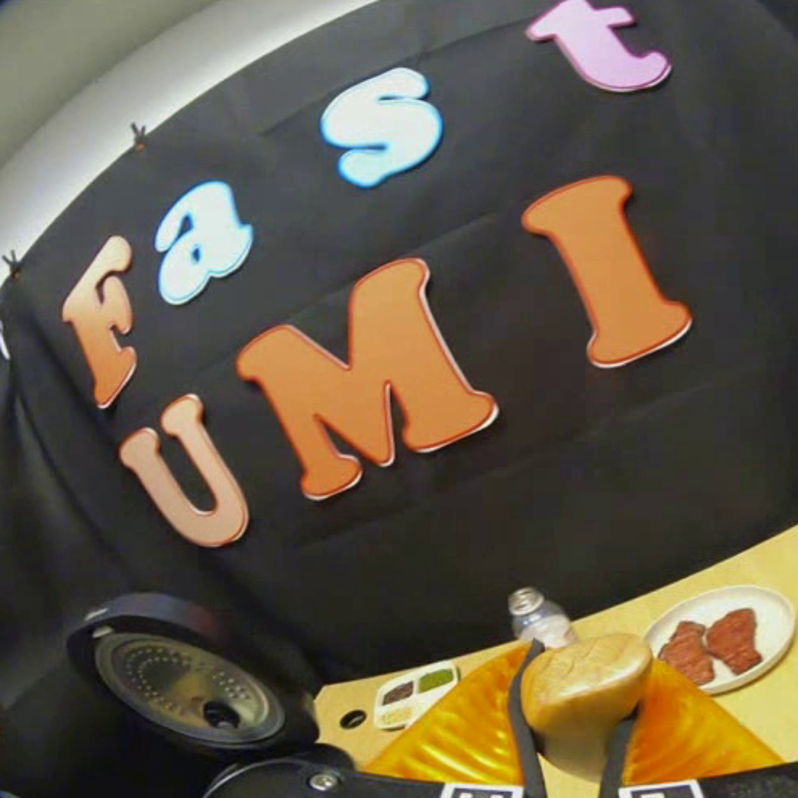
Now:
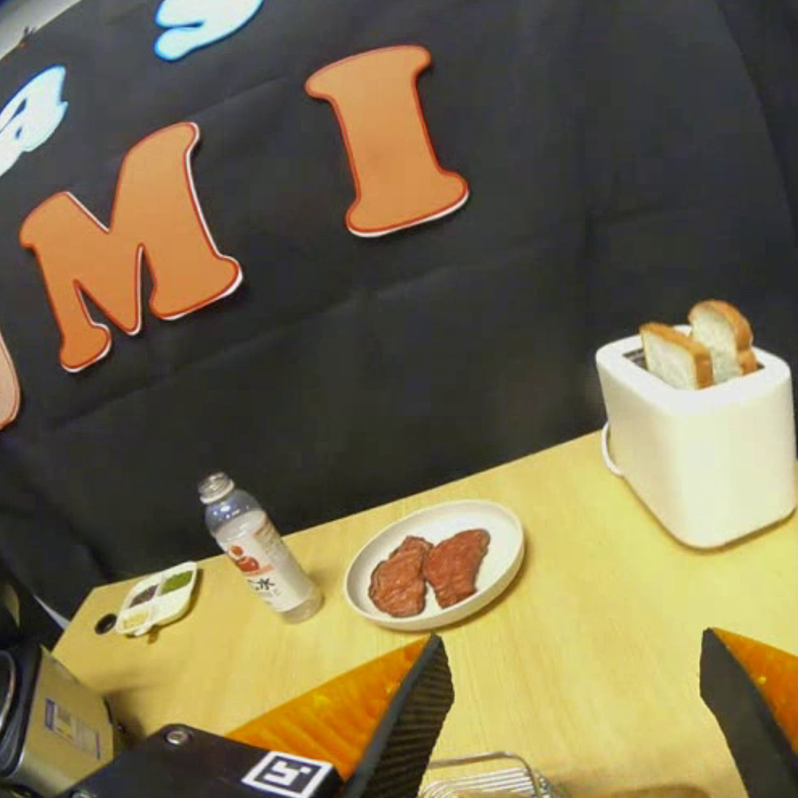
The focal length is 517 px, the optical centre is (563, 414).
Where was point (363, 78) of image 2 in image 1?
[575, 211]
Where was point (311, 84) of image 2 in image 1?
[528, 219]
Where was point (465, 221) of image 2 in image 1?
[689, 343]
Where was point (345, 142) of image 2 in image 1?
[573, 277]
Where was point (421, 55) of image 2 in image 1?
[621, 185]
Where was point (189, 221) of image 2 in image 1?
[436, 359]
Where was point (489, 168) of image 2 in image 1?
[702, 290]
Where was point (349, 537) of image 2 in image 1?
[617, 627]
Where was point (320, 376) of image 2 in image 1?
[577, 489]
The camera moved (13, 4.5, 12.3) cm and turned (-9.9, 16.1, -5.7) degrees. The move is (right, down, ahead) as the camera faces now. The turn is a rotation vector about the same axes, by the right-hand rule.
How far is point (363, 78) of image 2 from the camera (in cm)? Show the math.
Same point in image 1: (575, 211)
Lens distortion: too large to triangulate
Estimated depth: about 52.1 cm
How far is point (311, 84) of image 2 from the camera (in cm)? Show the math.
Same point in image 1: (528, 219)
Lens distortion: too large to triangulate
Estimated depth: about 50.2 cm
